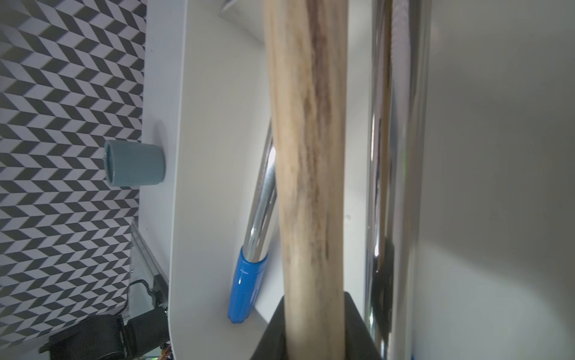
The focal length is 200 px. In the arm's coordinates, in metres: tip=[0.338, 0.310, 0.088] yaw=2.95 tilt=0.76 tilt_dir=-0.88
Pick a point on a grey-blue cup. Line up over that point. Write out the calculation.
Grey-blue cup: pixel (133, 163)
Where the gripper would land: (354, 255)
Gap right in the image ≈ -0.368 m
Gap up in the image ≈ 0.079 m
Image right, in the arm's axes = (cos(yaw), sin(yaw)) = (cos(2.95), sin(2.95)) = (-0.982, 0.190)
Image up, in the arm's axes = (-sin(yaw), cos(yaw)) = (-0.190, -0.982)
Move = gap right × image right + gap up × image up = -0.368 × (-0.982, 0.190) + 0.079 × (-0.190, -0.982) = (0.346, -0.147) m
Goal = tip + move = (0.338, 0.310) + (0.346, -0.147) = (0.684, 0.163) m
Distance to move = √(0.346² + (-0.147)²) = 0.376 m
Lined up before the move (within 0.02 m)? 0.376 ≥ 0.02, so no
